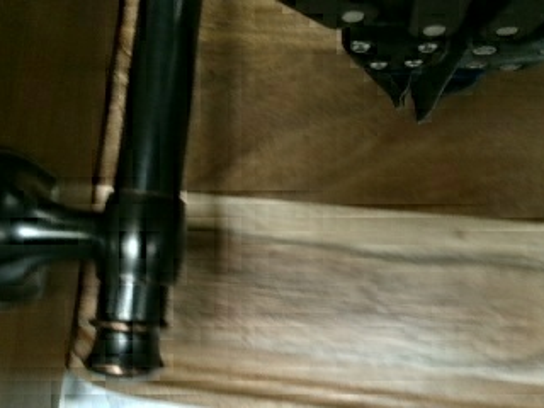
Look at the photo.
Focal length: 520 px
Prompt: Tell me the distance from the viewpoint to the handle near (143, 170). (Unit: millimeters)
Response: 176 mm

Prompt: Checking: how far is the point at (264, 191) from the handle near (143, 170)? (Unit: millimeters)
Response: 74 mm

Prompt: Which is the closer of the two, the point at (204, 364) or the point at (14, 148)?
Response: The point at (14, 148)

